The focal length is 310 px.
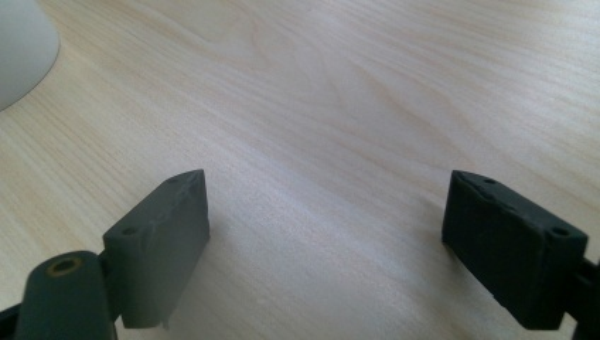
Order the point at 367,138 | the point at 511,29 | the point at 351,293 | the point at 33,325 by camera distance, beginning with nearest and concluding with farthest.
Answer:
the point at 33,325 < the point at 351,293 < the point at 367,138 < the point at 511,29

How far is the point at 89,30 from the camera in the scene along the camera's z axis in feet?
0.501

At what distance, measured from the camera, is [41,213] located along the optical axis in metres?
0.106

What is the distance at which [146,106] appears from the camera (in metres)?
0.128

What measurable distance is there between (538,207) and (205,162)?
0.100 m

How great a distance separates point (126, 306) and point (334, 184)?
0.235 feet

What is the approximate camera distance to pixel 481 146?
4.61 inches

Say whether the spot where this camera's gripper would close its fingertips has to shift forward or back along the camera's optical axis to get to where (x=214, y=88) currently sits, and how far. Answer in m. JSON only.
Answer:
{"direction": "forward", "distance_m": 0.020}

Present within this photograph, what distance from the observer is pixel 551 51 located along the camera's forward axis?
14.2 cm

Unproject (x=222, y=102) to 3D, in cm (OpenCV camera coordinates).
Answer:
(-3.2, -2.9, 12.9)

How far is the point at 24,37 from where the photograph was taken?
127 mm

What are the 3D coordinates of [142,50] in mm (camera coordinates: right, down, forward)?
(-74, -57, 145)

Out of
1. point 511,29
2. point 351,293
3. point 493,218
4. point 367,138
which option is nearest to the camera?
point 493,218

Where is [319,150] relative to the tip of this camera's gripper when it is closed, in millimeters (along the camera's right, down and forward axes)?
(-1, -16, 4)

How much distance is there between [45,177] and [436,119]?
0.151 metres

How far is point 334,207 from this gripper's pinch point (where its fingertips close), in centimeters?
0.9

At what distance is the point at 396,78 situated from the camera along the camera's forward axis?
0.134 m

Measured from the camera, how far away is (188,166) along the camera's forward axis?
0.114 meters

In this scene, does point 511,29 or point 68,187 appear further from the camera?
point 511,29

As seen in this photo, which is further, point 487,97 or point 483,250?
point 487,97

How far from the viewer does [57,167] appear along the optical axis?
114mm

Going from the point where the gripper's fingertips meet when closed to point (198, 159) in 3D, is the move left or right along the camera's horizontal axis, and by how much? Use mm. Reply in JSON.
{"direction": "left", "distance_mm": 47}

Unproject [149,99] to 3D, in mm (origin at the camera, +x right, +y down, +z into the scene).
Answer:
(-63, -30, 130)

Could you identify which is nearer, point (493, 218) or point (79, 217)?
point (493, 218)

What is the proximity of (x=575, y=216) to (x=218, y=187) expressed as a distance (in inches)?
4.83

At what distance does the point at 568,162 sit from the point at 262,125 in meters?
0.116
